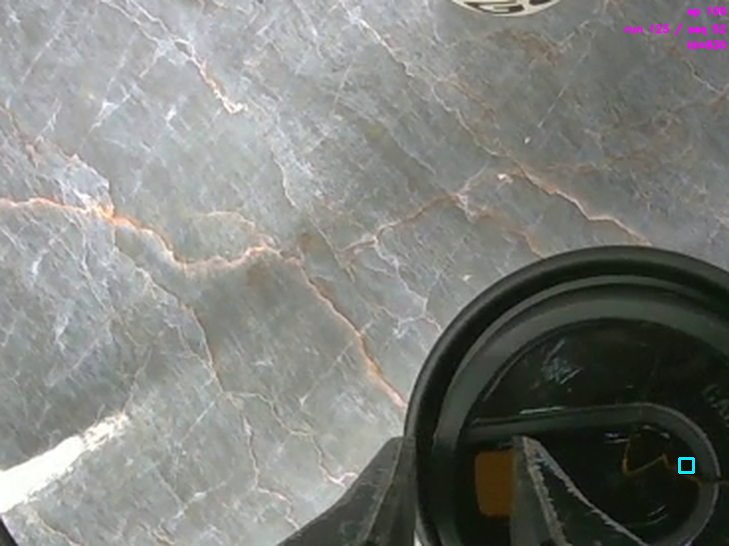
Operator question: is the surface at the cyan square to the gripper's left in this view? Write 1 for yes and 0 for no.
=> 0
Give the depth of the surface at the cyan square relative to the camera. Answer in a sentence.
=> Seen from the camera, the surface at the cyan square lies at a depth of 14.6 cm.
